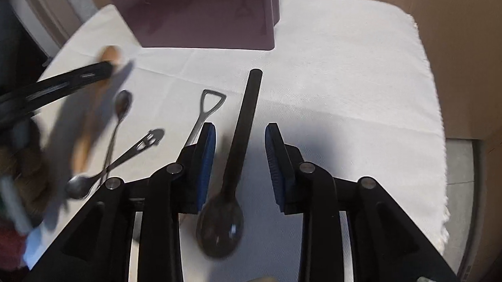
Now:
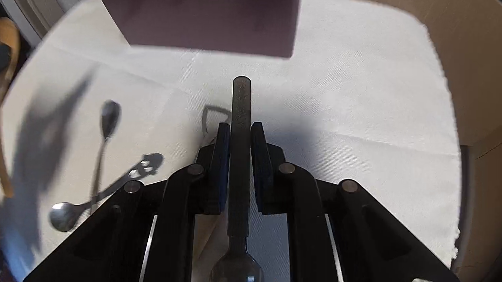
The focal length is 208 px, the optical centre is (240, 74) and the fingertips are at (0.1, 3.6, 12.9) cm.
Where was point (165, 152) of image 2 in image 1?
[167, 127]
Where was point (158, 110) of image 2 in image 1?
[163, 95]
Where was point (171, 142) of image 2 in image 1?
[173, 119]
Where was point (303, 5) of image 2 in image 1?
[284, 5]
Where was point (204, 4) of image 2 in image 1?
[196, 8]
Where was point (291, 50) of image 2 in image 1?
[272, 44]
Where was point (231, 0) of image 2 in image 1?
[216, 4]
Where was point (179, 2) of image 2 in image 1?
[177, 9]
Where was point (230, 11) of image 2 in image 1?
[217, 13]
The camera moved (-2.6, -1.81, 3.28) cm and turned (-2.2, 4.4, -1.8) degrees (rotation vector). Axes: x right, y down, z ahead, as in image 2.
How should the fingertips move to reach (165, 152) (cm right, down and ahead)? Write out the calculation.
Match in image 1: (167, 127)
Lens distortion: too large to triangulate
Estimated depth ≈ 13.6 cm
Right of the camera ≈ -5.4 cm
Down from the camera ≈ 5.7 cm
Offset = (right, down, depth) - fingertips = (-5.4, 5.7, 13.6) - (0.1, 3.6, 12.9) = (-5.5, 2.1, 0.7) cm
Between the fingers? no
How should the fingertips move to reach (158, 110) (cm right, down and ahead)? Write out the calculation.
Match in image 1: (163, 95)
Lens distortion: small
Without the rotation = (163, 95) rotated by (2.2, -4.4, 1.8) degrees = (144, 85)
Parallax in y = 85 - 110 = -25 px
Pixels from centre = 85 - 74 = 11 px
Depth = (focal length · move down - pixels from centre · move ahead) / parallax = (208 · (-1.81) - 11 · 3.28) / (-25) = (-376.48 - 36.08) / (-25) = -412.56 / (-25) = 16.5 cm
Right of the camera ≈ -6.9 cm
Down from the camera ≈ 3.0 cm
Offset = (right, down, depth) - fingertips = (-6.9, 3.0, 16.5) - (0.1, 3.6, 12.9) = (-7.0, -0.6, 3.6) cm
Between the fingers? no
